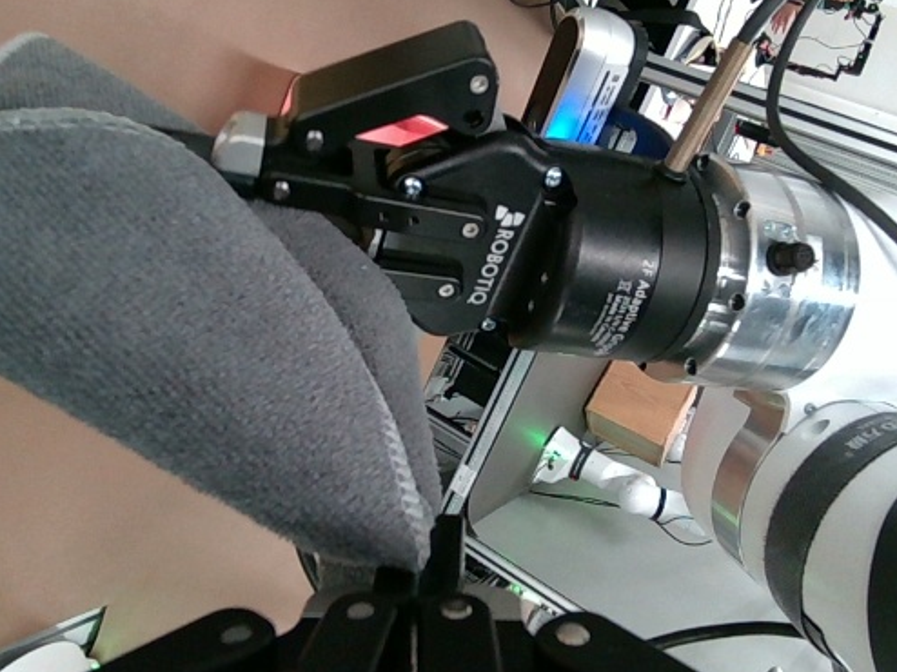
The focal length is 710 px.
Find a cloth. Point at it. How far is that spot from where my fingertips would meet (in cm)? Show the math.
Where the fingertips would meet: pixel (424, 555), depth ~ 16.4 cm
Cloth: pixel (137, 336), depth ~ 13.0 cm
Forward = object depth - fingertip depth = 13.0 - 16.4 = -3.4 cm
Right of the fingertips ~ -5.1 cm
Down from the fingertips ~ -5.3 cm
Total distance = sqrt(forward**2 + right**2 + down**2) = sqrt((-3.4)**2 + (-5.1)**2 + (-5.3)**2) = 8.1 cm
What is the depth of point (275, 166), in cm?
18.6
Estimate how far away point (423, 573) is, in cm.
13.4
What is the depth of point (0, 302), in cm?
12.4
